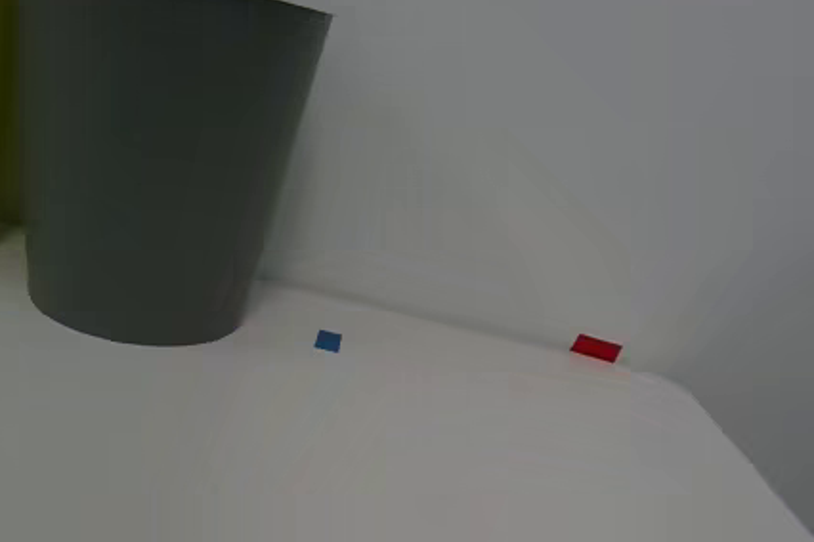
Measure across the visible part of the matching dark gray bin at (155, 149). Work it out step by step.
Real size ≈ 16.5 cm
Edge pixels: (20, 125), (277, 191)
Apparent size = sqrt((277 - 20)^2 + (191 - 125)^2) = 265 px
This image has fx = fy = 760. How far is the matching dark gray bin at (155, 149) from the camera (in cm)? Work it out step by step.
Depth = focal length * real size / apparent size = 760 * 16.5 / 265 = 47.3 cm
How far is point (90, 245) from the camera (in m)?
0.469
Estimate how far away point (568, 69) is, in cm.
59.5
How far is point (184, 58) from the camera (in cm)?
40.9
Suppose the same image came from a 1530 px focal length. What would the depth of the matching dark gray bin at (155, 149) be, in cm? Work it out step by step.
Depth = focal length * real size / apparent size = 1530 * 16.5 / 265 = 95.3 cm
